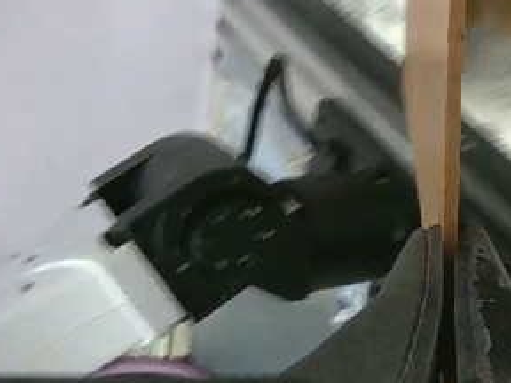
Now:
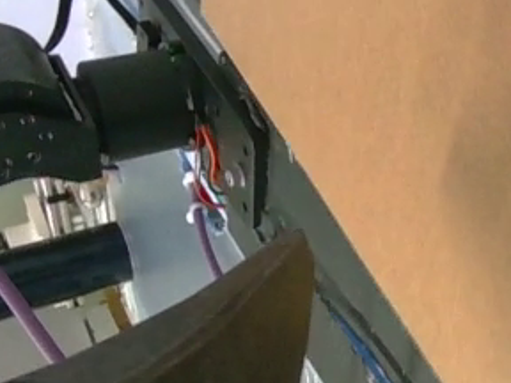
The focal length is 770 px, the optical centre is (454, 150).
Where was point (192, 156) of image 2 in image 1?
[355, 291]
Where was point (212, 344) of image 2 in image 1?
on the gripper
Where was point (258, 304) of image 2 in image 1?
on the gripper
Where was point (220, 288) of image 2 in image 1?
on the gripper
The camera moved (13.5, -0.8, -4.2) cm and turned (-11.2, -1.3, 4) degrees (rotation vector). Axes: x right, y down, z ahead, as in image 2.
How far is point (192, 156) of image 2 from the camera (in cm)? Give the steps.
Same point in image 1: (355, 291)
Lens distortion: small
With the camera's turn undone = (355, 291) rotated by (11.2, 1.3, -4) degrees = (379, 145)
Shift in x = 379 − 192 = 187 px
Pixels from centre = 379 − 454 = -75 px
Depth = (focal length × move right − pixels from centre × move ahead) / shift = (770 × 13.5 − (-75) × (-4.2)) / 187 = (10395 − 315) / 187 = 10080 / 187 = 53.9 cm
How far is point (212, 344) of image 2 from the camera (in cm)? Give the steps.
Same point in image 1: it moves with the camera, so can't triangulate
Estimated depth ≈ 9.0 cm
